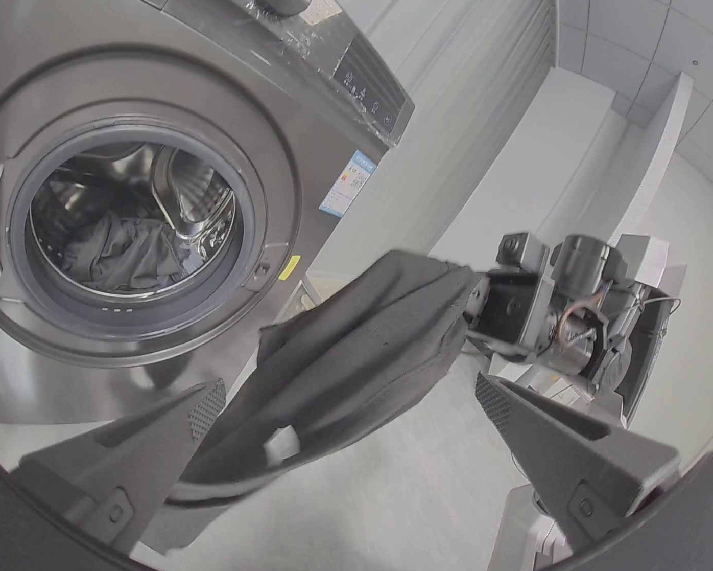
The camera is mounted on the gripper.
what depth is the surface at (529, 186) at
I'd estimate 2075 mm.
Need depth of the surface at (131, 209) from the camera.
Around 424 mm.
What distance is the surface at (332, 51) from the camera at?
I'd estimate 226 mm.
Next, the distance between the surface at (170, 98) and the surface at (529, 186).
Estimated: 2698 mm.
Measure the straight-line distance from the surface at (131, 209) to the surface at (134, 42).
About 423 mm, straight-line.
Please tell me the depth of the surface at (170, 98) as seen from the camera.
Somewhere near 176 mm.
